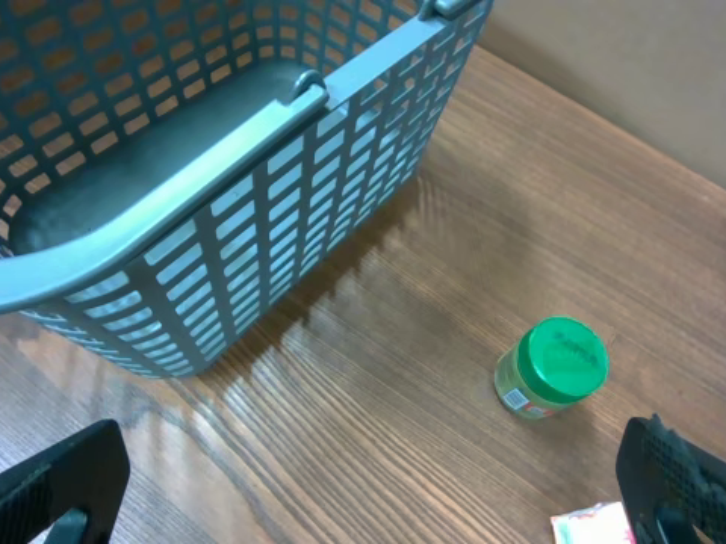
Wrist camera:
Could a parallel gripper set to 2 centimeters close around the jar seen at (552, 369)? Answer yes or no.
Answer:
no
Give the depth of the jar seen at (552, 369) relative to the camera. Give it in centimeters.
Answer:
approximately 37.4 centimeters
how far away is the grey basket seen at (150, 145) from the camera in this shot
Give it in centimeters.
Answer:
approximately 50.7 centimeters
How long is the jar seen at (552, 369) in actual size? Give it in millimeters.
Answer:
approximately 97 millimeters
